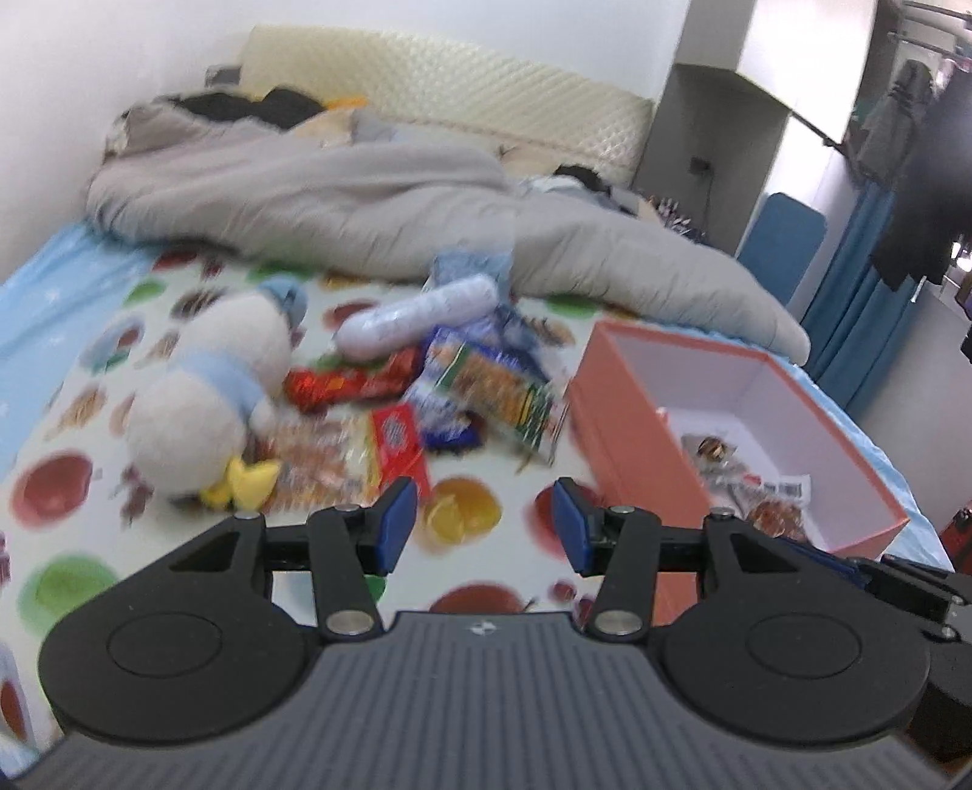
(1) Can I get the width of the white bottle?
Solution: approx. 2.1in
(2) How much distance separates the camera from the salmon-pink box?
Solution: approx. 23.7in
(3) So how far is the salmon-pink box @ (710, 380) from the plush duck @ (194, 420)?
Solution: approx. 24.5in
